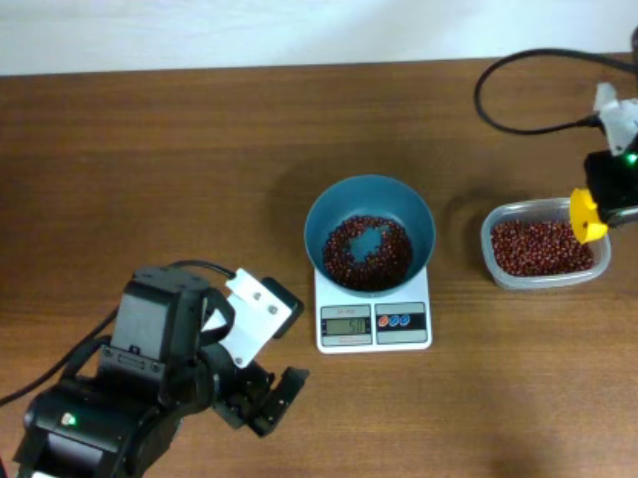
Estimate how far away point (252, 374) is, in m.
0.608
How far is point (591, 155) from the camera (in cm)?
67.9
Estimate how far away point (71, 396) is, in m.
0.467
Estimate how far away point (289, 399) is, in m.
0.627
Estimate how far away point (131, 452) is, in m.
0.462
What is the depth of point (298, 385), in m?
0.622
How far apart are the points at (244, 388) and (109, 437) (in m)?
0.173
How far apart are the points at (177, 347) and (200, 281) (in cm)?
5.3
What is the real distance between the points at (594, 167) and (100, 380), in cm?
48.1
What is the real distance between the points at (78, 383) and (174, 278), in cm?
10.2
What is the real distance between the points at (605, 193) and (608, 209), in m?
0.016
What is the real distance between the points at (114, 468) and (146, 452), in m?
0.028
